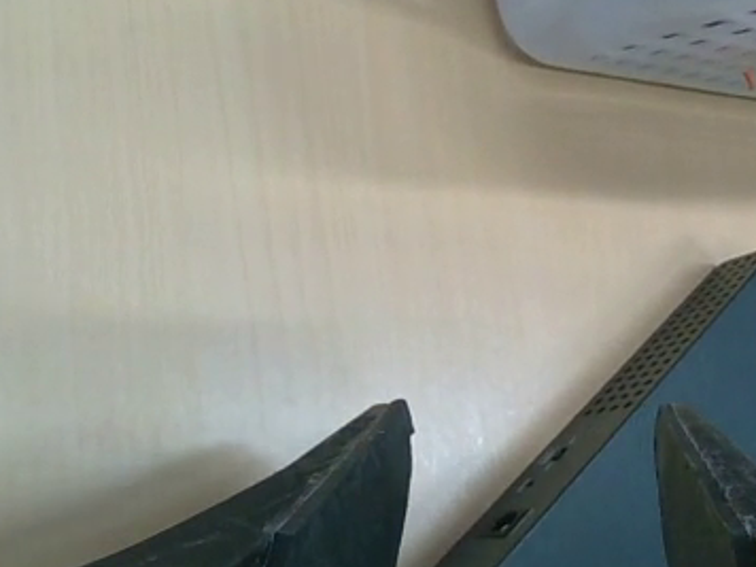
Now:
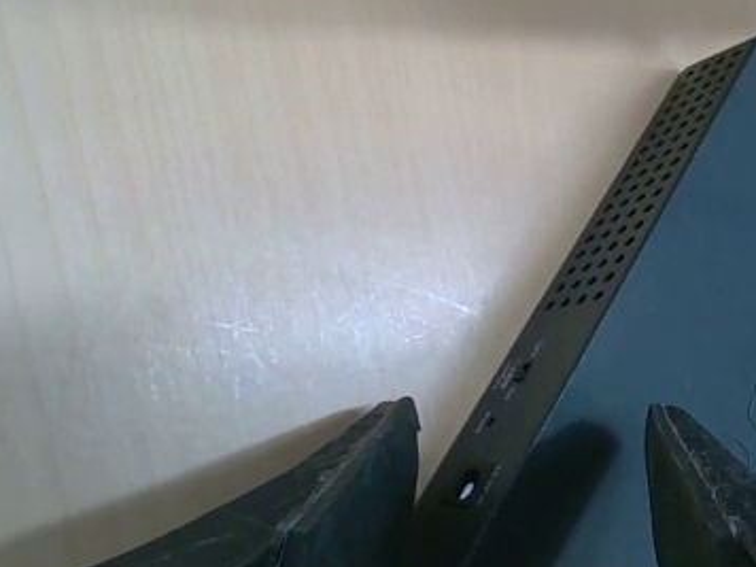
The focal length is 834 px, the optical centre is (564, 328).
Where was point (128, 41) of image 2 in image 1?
[336, 193]
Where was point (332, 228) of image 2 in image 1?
[457, 329]
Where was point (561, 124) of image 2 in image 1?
[621, 262]
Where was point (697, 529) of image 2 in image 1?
on the gripper
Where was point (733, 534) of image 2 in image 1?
on the gripper
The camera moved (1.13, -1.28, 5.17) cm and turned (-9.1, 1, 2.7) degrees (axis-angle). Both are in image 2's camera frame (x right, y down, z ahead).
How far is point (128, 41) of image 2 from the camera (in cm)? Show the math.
Same point in image 1: (336, 193)
Lens distortion: small
With the camera's turn undone = (336, 193) rotated by (9.1, -1, -2.7) degrees = (301, 63)
Disparity in x = 301 - 128 = 173 px
Pixels from centre = 301 - 564 = -263 px
Depth = (focal length * move right - pixels from centre * move ahead) / disparity = (834 * 1.13 - (-263) * 5.17) / 173 = (942.42 - (-1359.71)) / 173 = 2302.13 / 173 = 13.3 cm
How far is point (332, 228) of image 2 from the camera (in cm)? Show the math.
Same point in image 1: (457, 329)
Lens distortion: small
With the camera's turn undone = (457, 329) rotated by (9.1, -1, -2.7) degrees = (438, 201)
Disparity in x = 438 - 332 = 106 px
Pixels from centre = 438 - 564 = -126 px
Depth = (focal length * move right - pixels from centre * move ahead) / disparity = (834 * 1.13 - (-126) * 5.17) / 106 = (942.42 - (-651.42)) / 106 = 1593.84 / 106 = 15.0 cm
